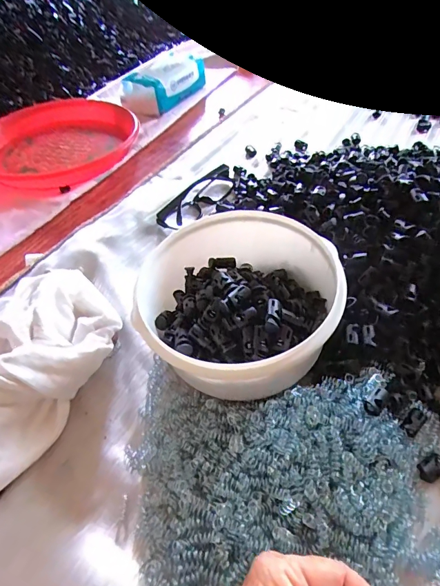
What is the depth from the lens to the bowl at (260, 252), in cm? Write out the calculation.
Edge pixels: (132, 304), (345, 304)
Physical size across the view ≈ 18.5 cm
Size in pixels = 345 − 132 = 213 px
Focal length ≈ 390 px
Depth = focal length × physical size ÷ size in pixels = 390 × 18.5 ÷ 213 = 33.9 cm
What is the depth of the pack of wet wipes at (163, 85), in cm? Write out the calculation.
Edge pixels: (121, 102), (204, 64)
Physical size across the view ≈ 16.6 cm
Size in pixels = √((204 − 121)² + (102 − 64)²) = 91 px
Depth = focal length × physical size ÷ size in pixels = 390 × 16.6 ÷ 91 = 71.1 cm
